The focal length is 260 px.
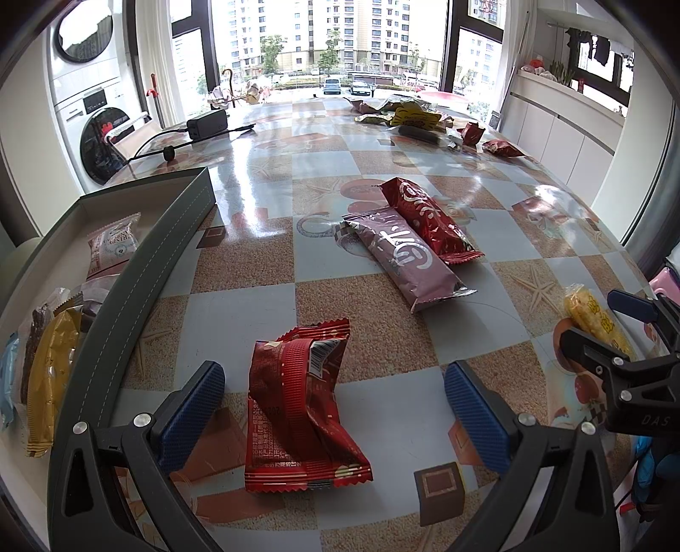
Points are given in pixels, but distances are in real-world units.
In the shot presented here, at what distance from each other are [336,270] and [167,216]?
114mm

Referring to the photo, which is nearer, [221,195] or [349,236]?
[349,236]

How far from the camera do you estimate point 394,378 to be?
0.362ft

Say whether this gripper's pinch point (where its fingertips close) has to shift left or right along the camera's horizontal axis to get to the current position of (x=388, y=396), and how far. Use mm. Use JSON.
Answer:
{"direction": "right", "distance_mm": 24}

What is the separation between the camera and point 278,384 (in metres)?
0.09

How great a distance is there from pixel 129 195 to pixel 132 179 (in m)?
0.14

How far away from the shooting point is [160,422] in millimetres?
61

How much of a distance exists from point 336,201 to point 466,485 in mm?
200

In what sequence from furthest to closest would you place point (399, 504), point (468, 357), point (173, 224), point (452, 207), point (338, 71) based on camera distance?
point (338, 71) > point (452, 207) > point (173, 224) > point (468, 357) > point (399, 504)

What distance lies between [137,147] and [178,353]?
1.25m

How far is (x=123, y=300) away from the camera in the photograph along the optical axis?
10.6 centimetres

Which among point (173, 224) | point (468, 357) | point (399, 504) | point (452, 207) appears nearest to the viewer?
point (399, 504)

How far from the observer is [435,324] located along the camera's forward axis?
12.8 cm

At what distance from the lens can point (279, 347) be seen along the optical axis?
9.5 centimetres

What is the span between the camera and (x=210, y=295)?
5.49 inches

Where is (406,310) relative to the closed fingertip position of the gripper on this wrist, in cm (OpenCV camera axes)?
(3.8, -2.4, 0.3)

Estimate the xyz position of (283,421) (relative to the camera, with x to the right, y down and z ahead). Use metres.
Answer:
(-0.018, 0.047, 0.083)

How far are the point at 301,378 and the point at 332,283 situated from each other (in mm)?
67

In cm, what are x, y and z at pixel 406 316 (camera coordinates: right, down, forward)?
(3.7, 1.4, 13.1)

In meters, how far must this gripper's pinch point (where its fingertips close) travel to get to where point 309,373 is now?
0.04

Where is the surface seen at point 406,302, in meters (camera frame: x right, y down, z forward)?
(0.039, 0.006, 0.136)

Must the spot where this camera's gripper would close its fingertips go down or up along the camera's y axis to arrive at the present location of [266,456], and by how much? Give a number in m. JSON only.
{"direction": "down", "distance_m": 0.027}

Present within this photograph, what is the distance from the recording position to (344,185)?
21.4cm

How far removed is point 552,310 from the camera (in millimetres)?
131

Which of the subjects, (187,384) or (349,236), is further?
(349,236)
